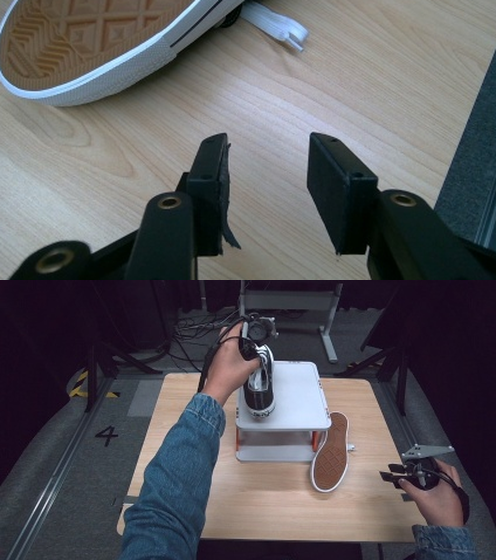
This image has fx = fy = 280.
Operator: Not the pixel distance, the real one: how far is the leaning sneaker at column 104, row 28 from the spot at column 117, row 249?
(A) 0.081 meters
(B) 0.220 meters
(C) 0.133 meters
(D) 0.362 meters
Robot: C
Operator: Camera-to-leaning sneaker at column 104, row 28 range?
(A) 0.151 meters
(B) 0.267 meters
(C) 0.049 meters
(D) 0.086 meters
Robot: A
Operator: How far does the camera sit from the spot at column 140, row 75?
(A) 0.678 meters
(B) 1.387 meters
(C) 0.331 meters
(D) 0.162 meters
Robot: D
Operator: What is the distance between the camera and the spot at column 467, row 174?
(A) 0.434 meters
(B) 0.209 meters
(C) 0.900 meters
Robot: C
Operator: Estimate the distance from the camera to the spot at column 117, row 249.
(A) 0.029 meters
(B) 0.064 meters
Robot: B
Operator: Can you tell me whether the spot at column 438, row 107 or the spot at column 125, row 152 is closer to the camera?
(A) the spot at column 438, row 107
(B) the spot at column 125, row 152
Robot: B
Operator: From the viewpoint of this shot, is the spot at column 292, row 74 under 0.1 meters away?
(A) No
(B) Yes
Robot: A
Operator: How far into the scene is the spot at column 355, row 65, counting from the camera?
(A) 0.219 meters
(B) 0.421 meters
Robot: A
